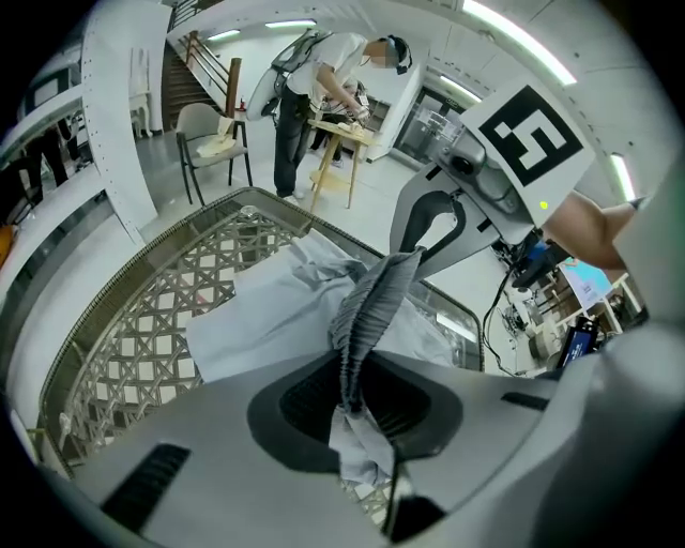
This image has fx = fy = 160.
How much further from the camera does point [378, 244] appear to be than point [490, 222]? In inches, please. Tell me briefly.
Answer: Estimated 52.5 in.
How much farther from the viewer is point [309, 150] than point [393, 337]? In inches, please. Tell me briefly.
Answer: Something like 86.2 in.
I need to know which is nearer the camera, point [225, 333] or point [391, 334]. Answer in a sentence.
Answer: That's point [225, 333].
